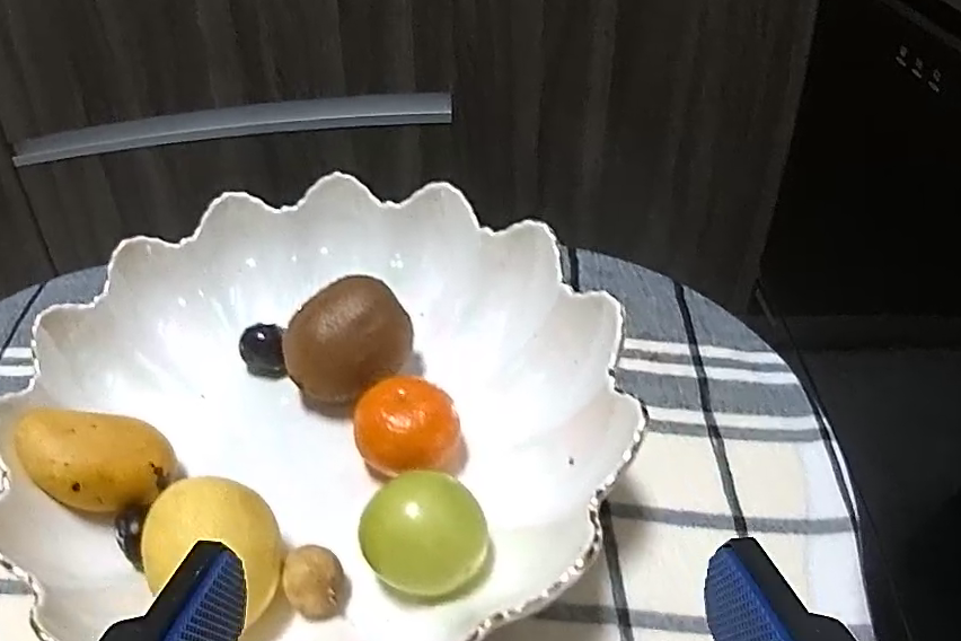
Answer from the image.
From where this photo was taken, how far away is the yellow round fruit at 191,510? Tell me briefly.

About 238 mm.

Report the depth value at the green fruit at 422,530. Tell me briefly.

About 244 mm from the camera.

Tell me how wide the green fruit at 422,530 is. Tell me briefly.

46 mm

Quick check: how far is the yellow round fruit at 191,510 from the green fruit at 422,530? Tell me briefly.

The distance is about 86 mm.

